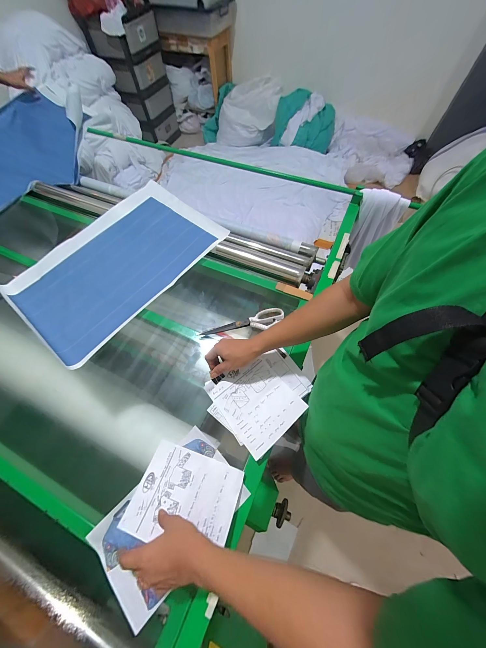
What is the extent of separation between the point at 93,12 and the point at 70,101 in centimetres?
76.2

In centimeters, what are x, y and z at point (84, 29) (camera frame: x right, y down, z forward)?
(-91.1, -169.9, 130.6)

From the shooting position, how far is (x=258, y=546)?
100.6 cm

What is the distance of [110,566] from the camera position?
0.428 meters

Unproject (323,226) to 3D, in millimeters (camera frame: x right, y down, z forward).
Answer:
(668, -802, 1871)

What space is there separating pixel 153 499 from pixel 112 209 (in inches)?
35.56

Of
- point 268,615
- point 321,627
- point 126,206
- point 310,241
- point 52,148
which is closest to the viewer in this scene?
point 321,627

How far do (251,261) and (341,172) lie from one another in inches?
74.52

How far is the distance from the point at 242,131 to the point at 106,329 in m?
2.297

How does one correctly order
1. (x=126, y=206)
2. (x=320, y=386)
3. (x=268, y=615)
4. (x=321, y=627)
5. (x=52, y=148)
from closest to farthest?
(x=321, y=627) → (x=268, y=615) → (x=320, y=386) → (x=126, y=206) → (x=52, y=148)

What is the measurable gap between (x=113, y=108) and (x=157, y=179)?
49.4 cm

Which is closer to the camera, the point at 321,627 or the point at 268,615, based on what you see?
the point at 321,627

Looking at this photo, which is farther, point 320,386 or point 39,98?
point 39,98

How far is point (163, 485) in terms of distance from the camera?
47.5cm

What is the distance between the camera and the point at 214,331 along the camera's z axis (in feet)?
2.069

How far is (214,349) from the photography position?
0.535 meters

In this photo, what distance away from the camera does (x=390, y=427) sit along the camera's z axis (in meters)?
0.254

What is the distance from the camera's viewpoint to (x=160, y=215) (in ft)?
2.738

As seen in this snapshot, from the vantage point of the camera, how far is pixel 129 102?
172.2 cm

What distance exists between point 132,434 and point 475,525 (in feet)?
2.714

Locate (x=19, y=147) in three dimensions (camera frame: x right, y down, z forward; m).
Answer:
(-1.018, -0.803, 1.035)

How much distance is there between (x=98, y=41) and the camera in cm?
137.5

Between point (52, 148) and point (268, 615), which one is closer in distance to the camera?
point (268, 615)
